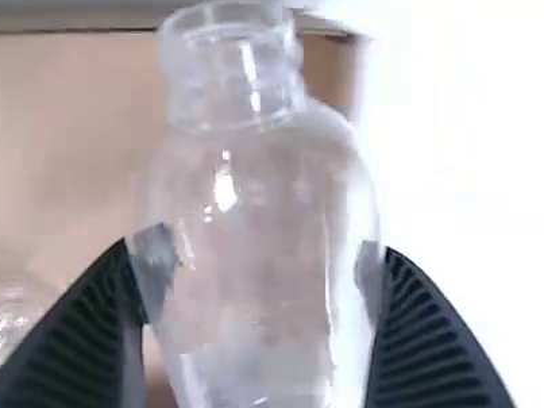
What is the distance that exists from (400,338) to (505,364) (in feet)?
0.680

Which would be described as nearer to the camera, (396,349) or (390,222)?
(396,349)

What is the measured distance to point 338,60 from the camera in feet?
0.642

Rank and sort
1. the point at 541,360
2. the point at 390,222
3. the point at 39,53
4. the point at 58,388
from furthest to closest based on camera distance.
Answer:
the point at 541,360 → the point at 390,222 → the point at 39,53 → the point at 58,388

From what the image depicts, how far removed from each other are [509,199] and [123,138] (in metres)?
0.155

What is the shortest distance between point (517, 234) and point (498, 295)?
0.097 feet

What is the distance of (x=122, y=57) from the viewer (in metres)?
0.175

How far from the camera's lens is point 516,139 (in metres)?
0.234

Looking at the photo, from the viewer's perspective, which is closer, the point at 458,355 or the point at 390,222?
the point at 458,355

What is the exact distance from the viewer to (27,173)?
0.180m

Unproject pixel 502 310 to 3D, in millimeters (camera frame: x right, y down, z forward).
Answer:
(102, 47, 271)

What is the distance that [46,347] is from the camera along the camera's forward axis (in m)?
0.097

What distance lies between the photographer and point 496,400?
89 millimetres

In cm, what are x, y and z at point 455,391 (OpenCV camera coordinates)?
(2.7, 2.8, 9.2)

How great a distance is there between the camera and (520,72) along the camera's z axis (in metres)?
0.221

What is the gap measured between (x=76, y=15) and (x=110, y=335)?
10.0 centimetres

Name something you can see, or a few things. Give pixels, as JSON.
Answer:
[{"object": "bottle", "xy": [249, 172]}]

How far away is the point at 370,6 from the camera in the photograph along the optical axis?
0.629 ft
